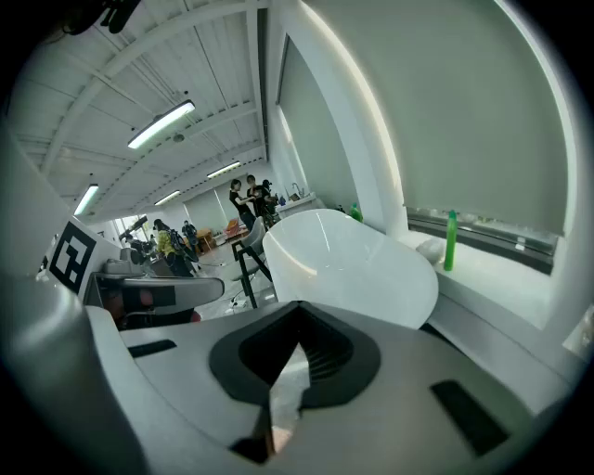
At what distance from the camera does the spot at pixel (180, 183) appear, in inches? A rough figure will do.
144

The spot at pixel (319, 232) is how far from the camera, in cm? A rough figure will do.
127

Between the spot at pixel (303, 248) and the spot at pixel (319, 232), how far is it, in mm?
209

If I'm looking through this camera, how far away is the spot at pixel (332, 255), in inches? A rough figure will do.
47

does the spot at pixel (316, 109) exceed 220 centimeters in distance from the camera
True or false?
false

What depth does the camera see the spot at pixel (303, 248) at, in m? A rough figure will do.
1.27

